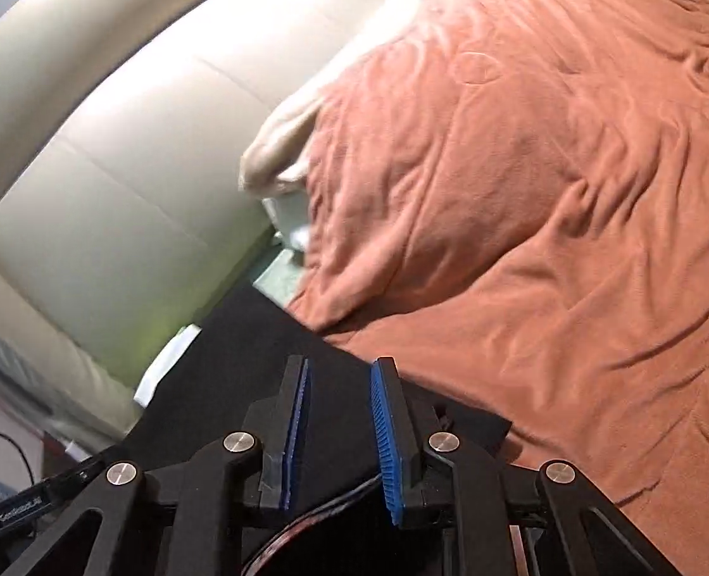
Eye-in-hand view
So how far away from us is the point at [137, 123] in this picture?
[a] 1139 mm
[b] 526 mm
[b] 526 mm
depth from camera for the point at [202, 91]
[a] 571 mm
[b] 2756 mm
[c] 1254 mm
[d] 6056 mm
[a] 571 mm
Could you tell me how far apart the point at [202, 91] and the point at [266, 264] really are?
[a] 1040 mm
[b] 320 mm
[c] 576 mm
[b] 320 mm
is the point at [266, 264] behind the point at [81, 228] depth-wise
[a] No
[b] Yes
[b] Yes
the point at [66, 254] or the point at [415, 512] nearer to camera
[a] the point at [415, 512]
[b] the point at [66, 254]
[a] the point at [415, 512]
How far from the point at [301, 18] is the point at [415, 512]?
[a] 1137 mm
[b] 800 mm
[b] 800 mm
